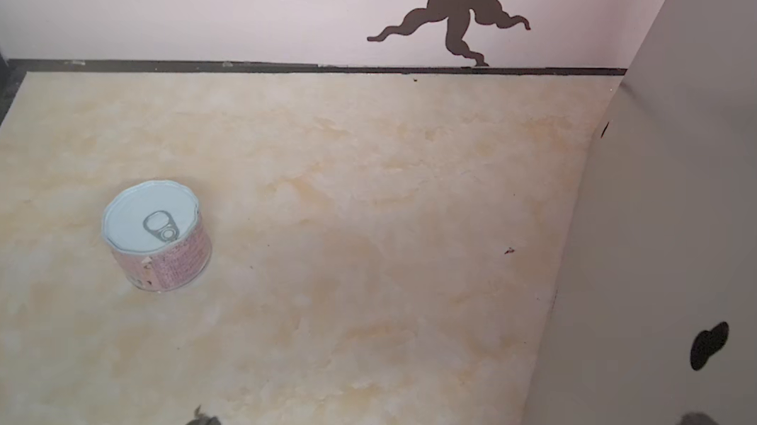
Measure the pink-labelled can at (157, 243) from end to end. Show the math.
Physical span ≈ 9.3 cm
Edge pixels: (141, 183), (170, 289)
Span in the image = √((170 - 141)² + (289 - 183)²) = 110 px
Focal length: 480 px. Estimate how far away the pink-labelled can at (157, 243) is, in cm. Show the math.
Distance = focal length · physical span / span in the image = 480 · 9.3 / 110 = 40.6 cm
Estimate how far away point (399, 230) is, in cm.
52.2
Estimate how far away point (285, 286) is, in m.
0.460
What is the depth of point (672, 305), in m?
0.213
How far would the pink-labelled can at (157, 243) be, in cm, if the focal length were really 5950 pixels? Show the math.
Distance = focal length · physical span / span in the image = 5950 · 9.3 / 110 = 503.0 cm
